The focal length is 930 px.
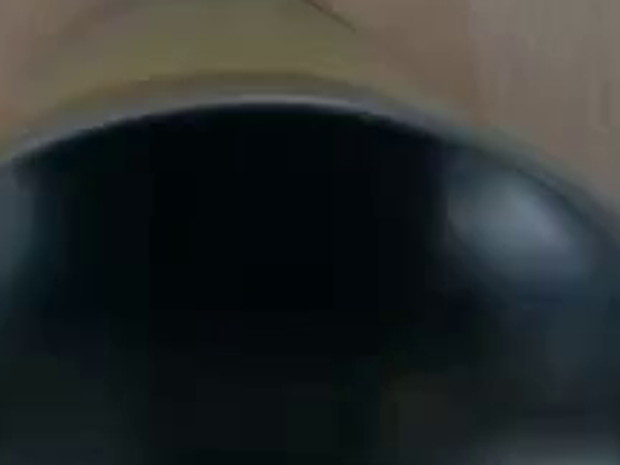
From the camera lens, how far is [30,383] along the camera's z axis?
0.06m

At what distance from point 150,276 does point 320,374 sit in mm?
13

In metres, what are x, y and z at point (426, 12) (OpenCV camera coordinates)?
(0.018, -0.035, 0.148)

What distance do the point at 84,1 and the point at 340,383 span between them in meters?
0.10

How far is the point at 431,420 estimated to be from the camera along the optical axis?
65mm

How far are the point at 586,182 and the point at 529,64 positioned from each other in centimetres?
2.1

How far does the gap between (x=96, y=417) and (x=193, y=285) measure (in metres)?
0.01

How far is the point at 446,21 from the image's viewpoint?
0.15m

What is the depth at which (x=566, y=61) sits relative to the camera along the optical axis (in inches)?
5.95

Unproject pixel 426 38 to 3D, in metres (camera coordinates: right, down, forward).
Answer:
(0.018, -0.031, 0.149)

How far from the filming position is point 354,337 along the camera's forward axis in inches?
2.49

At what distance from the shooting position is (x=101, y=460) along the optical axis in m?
0.06

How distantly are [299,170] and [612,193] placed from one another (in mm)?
107

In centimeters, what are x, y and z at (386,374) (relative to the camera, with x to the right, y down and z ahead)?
(0.5, 0.9, 6.4)

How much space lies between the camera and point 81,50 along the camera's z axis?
13.7 cm

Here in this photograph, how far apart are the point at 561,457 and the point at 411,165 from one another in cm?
2.2

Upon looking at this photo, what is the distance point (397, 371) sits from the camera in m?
0.06

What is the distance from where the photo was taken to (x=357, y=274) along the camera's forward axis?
0.06 meters
